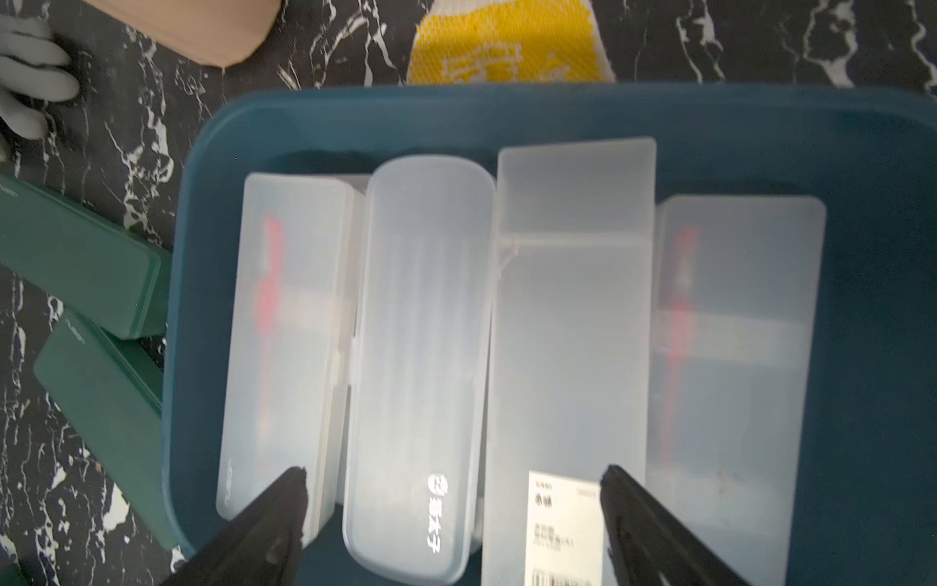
Q1. Turn this picture through a full turn: is the blue tub at (776, 129) then on the left or right of it?
A1. Right.

Q2. After mirroring the image top-to-bottom, is the dark green case at (95, 265) on the right or left side?
A2. Left.

